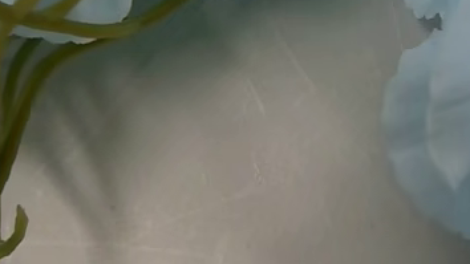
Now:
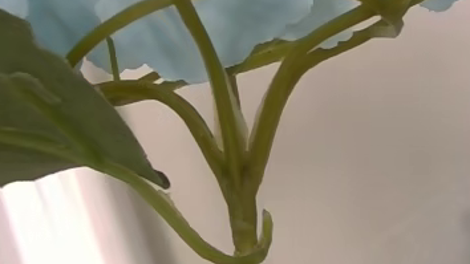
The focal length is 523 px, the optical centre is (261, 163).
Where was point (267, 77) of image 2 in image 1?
out of view
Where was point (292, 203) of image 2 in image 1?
out of view
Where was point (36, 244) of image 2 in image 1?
out of view
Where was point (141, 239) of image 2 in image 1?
out of view
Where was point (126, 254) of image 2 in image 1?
out of view
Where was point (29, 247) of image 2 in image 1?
out of view
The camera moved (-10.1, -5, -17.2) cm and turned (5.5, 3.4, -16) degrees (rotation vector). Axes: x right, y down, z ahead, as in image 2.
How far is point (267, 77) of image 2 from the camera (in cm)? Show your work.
Same point in image 1: out of view, so can't triangulate
Depth ≈ 28.9 cm
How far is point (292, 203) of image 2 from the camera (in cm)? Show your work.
Same point in image 1: out of view, so can't triangulate
Depth ≈ 28.2 cm
